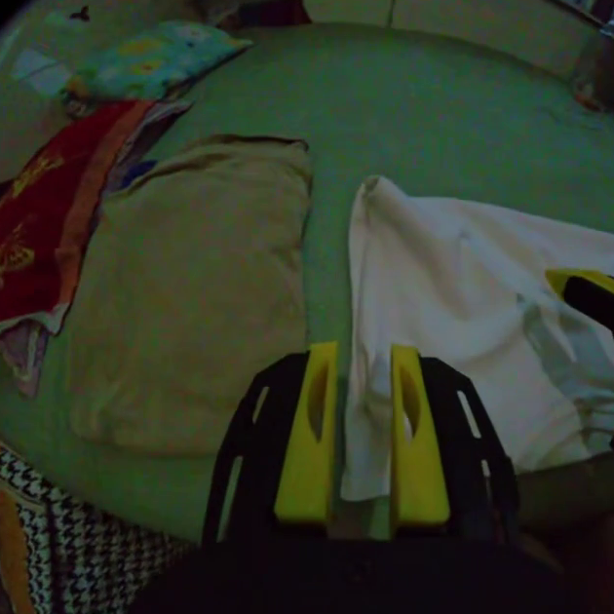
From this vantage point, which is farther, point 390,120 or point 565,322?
point 390,120

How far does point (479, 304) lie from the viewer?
0.301 m

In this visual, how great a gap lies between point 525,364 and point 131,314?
0.509 meters

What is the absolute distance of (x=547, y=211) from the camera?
361 millimetres

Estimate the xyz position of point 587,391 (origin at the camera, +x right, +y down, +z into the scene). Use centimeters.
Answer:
(37.5, 9.5, 22.6)

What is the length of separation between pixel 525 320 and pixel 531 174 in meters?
0.357

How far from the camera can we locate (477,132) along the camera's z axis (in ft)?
1.570

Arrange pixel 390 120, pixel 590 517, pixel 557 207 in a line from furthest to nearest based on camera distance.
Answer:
pixel 390 120
pixel 557 207
pixel 590 517

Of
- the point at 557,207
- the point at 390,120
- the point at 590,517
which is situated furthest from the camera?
the point at 390,120

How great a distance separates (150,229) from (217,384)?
0.241 m

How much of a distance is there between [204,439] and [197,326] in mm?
127

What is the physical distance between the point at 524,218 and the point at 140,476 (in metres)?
0.699

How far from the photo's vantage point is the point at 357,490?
0.249m

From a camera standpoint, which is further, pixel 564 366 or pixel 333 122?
pixel 333 122

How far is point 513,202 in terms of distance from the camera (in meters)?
0.374

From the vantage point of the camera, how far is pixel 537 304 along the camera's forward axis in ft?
0.953

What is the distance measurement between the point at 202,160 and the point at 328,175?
202mm

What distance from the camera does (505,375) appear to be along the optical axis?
0.265 meters

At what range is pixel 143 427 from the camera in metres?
0.289

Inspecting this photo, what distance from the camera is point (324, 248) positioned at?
1.227 ft

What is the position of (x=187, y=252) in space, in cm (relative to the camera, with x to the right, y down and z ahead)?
(-15.3, -7.3, 34.3)

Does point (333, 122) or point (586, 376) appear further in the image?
point (333, 122)

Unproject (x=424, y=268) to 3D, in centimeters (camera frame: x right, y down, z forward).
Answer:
(14.3, -5.3, 32.2)
